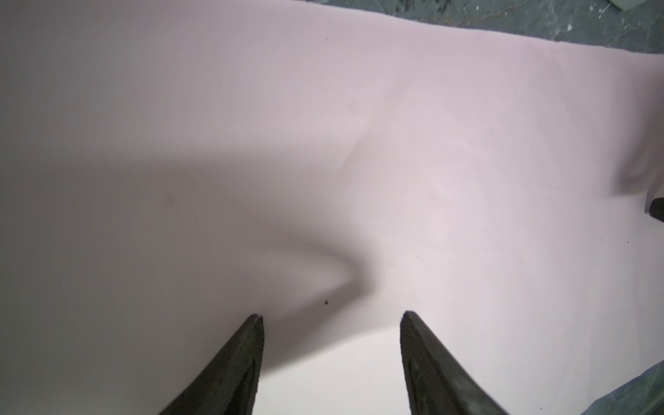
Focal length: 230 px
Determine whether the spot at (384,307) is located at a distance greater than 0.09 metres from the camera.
Yes.
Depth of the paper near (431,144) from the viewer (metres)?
The paper near (431,144) sits about 0.116 metres away.
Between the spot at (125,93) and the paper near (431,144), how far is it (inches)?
Approximately 4.9 inches.
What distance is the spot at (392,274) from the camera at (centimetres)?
Maybe 11.7 centimetres.
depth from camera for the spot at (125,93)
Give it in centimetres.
Maybe 7.6 centimetres.
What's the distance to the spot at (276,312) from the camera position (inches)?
Estimated at 3.9 inches.
